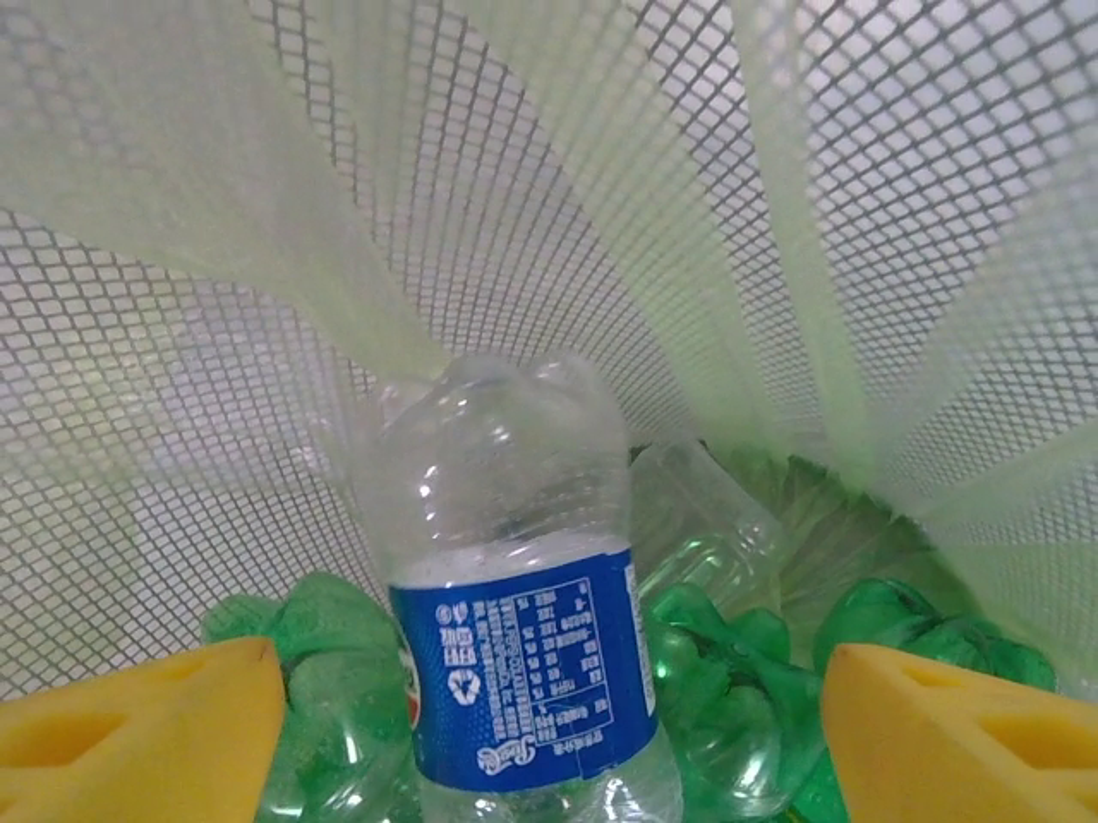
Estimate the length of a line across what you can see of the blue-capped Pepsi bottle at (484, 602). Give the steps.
Physical size ≈ 5.1 cm
Edges: (397, 616), (634, 580)
Apparent size = √((634 - 397)² + (616 - 580)²) = 240 px
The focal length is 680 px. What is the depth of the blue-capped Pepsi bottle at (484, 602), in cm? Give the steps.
Distance from the camera = focal length · physical size / apparent size = 680 · 5.1 / 240 = 14.4 cm
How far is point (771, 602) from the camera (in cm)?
23.2
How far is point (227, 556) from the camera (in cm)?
16.0
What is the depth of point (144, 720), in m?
0.07
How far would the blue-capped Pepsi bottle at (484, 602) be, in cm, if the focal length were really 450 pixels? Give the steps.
Distance from the camera = focal length · physical size / apparent size = 450 · 5.1 / 240 = 9.6 cm
